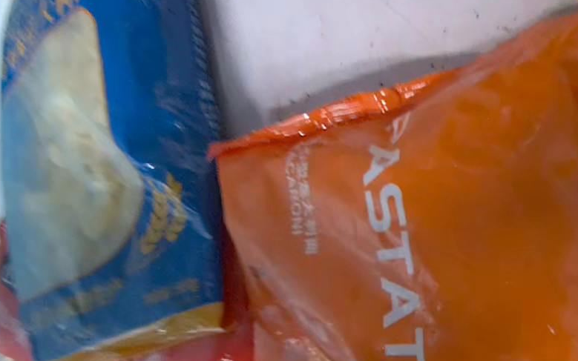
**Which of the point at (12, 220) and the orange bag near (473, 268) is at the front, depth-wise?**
the orange bag near (473, 268)

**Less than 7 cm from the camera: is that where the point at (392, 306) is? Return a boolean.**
false

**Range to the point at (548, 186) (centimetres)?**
approx. 13.0 cm

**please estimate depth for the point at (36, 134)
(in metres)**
approx. 0.350 m

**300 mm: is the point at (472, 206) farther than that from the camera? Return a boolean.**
false

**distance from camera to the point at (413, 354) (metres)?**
approx. 0.158 m

